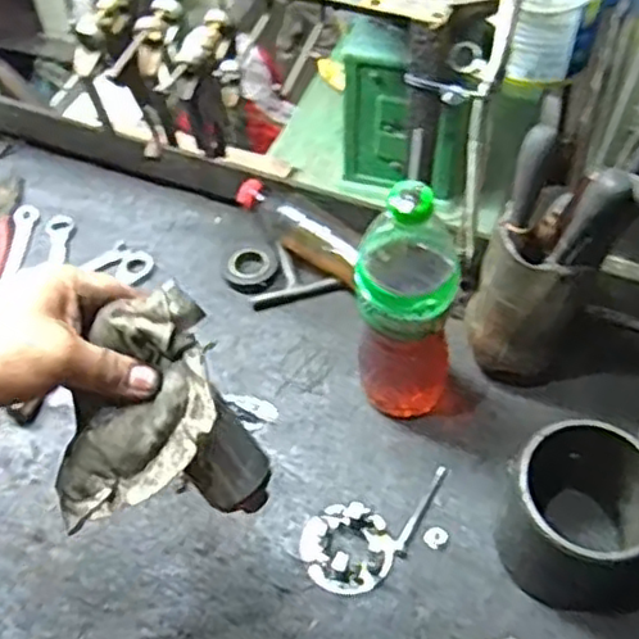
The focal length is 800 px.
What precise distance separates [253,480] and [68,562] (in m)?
0.260

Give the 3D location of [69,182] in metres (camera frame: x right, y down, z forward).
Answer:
(-0.297, -0.163, 0.943)

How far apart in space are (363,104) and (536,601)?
0.528 metres

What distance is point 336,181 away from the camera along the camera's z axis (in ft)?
3.286

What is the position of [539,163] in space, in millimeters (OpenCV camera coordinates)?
(165, -117, 593)

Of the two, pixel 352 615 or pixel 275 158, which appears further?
pixel 275 158

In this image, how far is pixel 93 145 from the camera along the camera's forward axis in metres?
0.955

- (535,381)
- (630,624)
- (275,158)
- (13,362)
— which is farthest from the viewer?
(275,158)

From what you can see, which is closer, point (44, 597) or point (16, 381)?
point (16, 381)

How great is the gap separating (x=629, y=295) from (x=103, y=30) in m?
0.551

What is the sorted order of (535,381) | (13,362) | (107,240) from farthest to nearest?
(107,240)
(535,381)
(13,362)

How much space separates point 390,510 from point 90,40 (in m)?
0.468

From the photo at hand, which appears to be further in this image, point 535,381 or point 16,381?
point 535,381

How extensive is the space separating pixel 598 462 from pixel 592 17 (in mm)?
620

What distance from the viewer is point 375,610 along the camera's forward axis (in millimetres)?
655

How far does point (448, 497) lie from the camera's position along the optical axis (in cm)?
70.5

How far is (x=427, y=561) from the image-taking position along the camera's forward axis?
67.7 cm

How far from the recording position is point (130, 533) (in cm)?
70.0

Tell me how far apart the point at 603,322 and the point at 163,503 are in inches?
18.08

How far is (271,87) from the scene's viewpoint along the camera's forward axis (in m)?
1.687

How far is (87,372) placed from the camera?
448 mm

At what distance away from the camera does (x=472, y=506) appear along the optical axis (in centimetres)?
70.2

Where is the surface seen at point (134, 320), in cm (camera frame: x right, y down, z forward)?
(-10.9, 0.0, 46.8)
